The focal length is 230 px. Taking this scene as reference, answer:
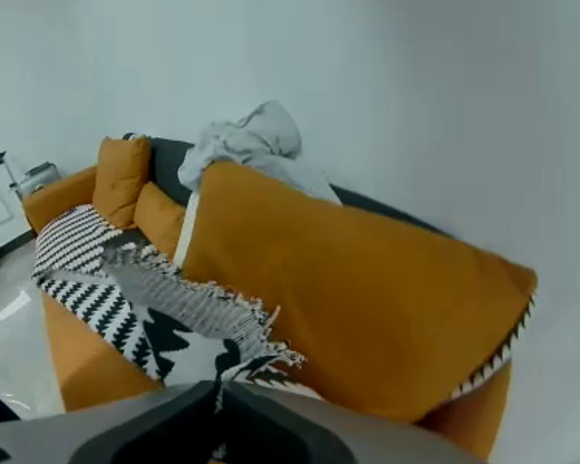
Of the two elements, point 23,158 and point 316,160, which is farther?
point 23,158

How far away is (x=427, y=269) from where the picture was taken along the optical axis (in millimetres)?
257

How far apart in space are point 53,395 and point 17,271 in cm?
128.8

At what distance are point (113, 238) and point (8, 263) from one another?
1737 millimetres

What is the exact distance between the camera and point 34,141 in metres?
1.06

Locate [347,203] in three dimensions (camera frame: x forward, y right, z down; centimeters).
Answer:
(43.3, 10.2, -5.1)

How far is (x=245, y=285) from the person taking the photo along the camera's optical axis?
13.30 inches

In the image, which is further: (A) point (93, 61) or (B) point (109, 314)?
(A) point (93, 61)

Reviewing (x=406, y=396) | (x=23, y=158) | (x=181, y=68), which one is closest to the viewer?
(x=406, y=396)

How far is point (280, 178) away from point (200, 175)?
0.17 metres

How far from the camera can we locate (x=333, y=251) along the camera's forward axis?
0.29m

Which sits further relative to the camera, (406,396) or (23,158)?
(23,158)

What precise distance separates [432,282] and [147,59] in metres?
1.00

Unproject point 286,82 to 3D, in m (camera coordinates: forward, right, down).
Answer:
(0.434, 0.007, -0.289)

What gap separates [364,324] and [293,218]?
0.15 m

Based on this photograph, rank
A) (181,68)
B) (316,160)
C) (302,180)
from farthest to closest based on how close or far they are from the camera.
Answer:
1. (181,68)
2. (316,160)
3. (302,180)

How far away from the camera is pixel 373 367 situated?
0.25 metres

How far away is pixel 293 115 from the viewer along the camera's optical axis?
0.46 metres

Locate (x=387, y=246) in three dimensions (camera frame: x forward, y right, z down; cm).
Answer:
(27.2, 11.1, 1.5)

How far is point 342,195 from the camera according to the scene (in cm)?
44.2

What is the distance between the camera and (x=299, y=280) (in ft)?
0.97

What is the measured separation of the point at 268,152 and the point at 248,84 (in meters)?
0.19

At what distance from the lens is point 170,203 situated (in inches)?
26.56
